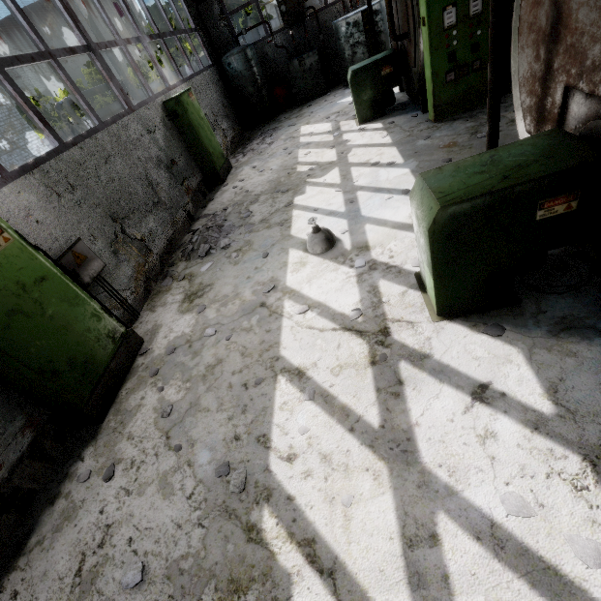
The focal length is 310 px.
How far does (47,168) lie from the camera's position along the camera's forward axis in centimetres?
479

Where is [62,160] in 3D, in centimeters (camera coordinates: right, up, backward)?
(-388, 228, -507)

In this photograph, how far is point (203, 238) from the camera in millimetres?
6749

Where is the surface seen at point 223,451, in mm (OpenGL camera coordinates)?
(-793, -1547, -3156)

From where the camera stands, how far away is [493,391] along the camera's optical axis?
264 cm

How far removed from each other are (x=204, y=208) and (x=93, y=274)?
14.3 feet

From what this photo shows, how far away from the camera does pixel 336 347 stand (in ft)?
11.7

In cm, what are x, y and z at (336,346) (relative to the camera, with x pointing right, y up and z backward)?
(41, -54, -358)

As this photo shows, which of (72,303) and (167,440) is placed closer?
(167,440)

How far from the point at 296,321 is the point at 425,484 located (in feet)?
7.63

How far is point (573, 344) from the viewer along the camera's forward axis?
267cm

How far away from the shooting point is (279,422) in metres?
3.16

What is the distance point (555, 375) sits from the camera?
100 inches

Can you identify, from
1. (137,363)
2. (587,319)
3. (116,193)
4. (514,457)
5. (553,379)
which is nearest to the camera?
(514,457)

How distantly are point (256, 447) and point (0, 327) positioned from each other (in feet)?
9.89

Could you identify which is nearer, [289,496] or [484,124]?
[289,496]

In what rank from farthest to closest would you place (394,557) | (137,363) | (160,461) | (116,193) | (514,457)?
(116,193)
(137,363)
(160,461)
(514,457)
(394,557)

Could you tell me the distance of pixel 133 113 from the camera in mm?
7108

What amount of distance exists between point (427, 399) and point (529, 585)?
4.19ft

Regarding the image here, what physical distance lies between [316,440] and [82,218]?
16.9ft

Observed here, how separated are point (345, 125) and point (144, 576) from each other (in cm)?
1067

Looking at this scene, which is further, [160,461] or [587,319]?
[160,461]

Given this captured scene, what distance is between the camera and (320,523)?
241 cm
